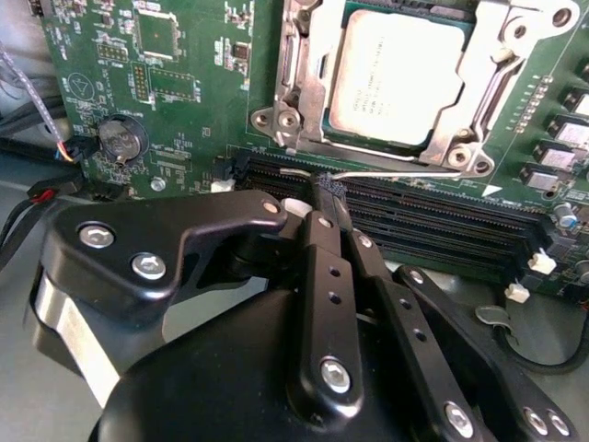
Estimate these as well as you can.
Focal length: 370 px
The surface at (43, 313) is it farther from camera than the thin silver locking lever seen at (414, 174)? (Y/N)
N

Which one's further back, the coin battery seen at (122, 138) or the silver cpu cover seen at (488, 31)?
the coin battery

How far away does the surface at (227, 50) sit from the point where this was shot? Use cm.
around 14.1 cm

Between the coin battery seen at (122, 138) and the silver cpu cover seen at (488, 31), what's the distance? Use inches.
around 6.1 in

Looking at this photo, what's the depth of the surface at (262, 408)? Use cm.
around 6.0 cm

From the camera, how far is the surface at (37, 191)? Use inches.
around 7.1 in

